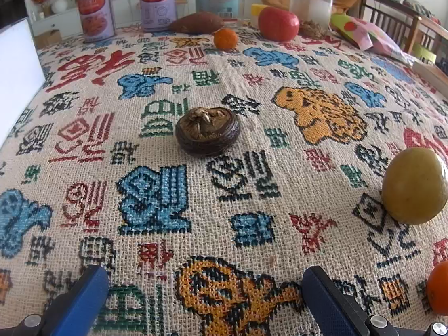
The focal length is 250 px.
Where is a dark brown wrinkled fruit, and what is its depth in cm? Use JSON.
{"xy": [208, 131], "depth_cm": 14.7}
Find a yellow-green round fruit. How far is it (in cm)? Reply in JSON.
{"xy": [416, 185], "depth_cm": 10.3}
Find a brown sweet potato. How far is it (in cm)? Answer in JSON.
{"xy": [196, 22], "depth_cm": 32.1}
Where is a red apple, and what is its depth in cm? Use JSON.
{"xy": [278, 24], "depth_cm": 29.9}
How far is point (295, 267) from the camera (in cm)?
11.3
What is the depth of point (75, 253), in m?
0.120
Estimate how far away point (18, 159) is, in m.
0.169
